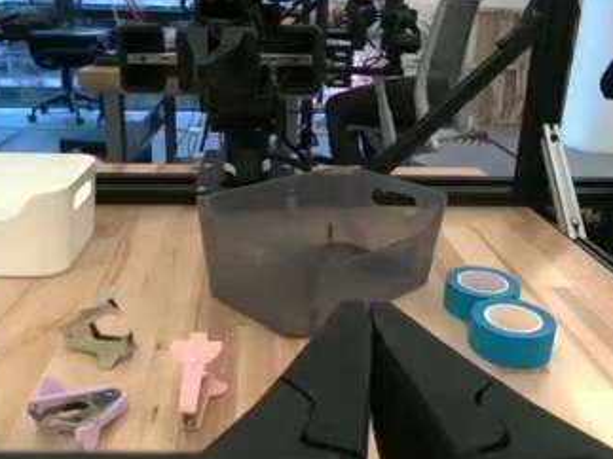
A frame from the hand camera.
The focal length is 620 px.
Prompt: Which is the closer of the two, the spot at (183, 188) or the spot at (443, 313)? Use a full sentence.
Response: Out of the spot at (183, 188) and the spot at (443, 313), closest to the camera is the spot at (443, 313).

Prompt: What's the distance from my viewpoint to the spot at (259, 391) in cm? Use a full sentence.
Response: The distance between the lens and the spot at (259, 391) is 40.4 cm.

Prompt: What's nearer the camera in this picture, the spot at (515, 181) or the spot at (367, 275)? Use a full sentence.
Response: The spot at (515, 181) and the spot at (367, 275) differ in depth, and the closer of them is the spot at (367, 275).

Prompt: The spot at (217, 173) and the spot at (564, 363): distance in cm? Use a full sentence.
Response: The distance of the spot at (217, 173) from the spot at (564, 363) is about 47.5 cm.

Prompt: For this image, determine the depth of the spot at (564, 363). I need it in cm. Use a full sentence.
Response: In camera coordinates, the spot at (564, 363) has a depth of 44.7 cm.

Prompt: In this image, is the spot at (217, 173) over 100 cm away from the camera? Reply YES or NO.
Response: NO

